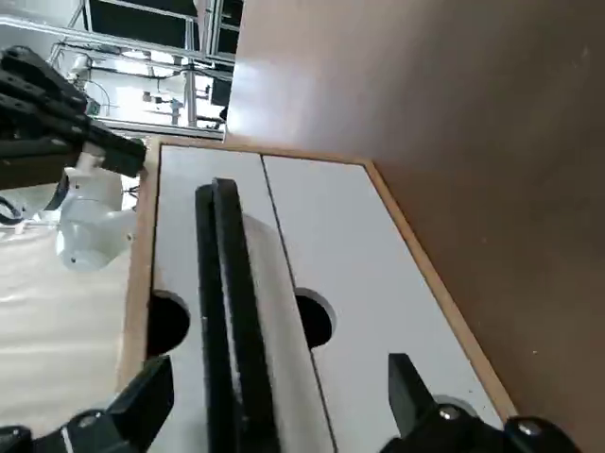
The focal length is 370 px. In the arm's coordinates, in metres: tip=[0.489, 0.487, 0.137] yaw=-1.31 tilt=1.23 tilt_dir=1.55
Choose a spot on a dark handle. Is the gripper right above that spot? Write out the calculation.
Dark handle: at (230, 311)
Spot straight below the gripper: (283, 356)
Gap right in the picture ~ -0.015 m
Gap up in the picture ~ 0.018 m
Picture right, in the arm's axes = (cos(yaw), sin(yaw)) = (cos(-1.31), sin(-1.31)) = (0.258, -0.966)
Picture up, in the arm's axes = (-sin(yaw), cos(yaw)) = (0.966, 0.258)
Move = gap right * picture right + gap up * picture up = -0.015 * (0.258, -0.966) + 0.018 * (0.966, 0.258) = (0.014, 0.019) m
New position = tip + move = (0.489, 0.487) + (0.014, 0.019) = (0.503, 0.506) m
Distance to move = sqrt(0.014**2 + 0.019**2) = 0.024 m
Lined up (within 0.02 m)? 0.024 >= 0.02, so no
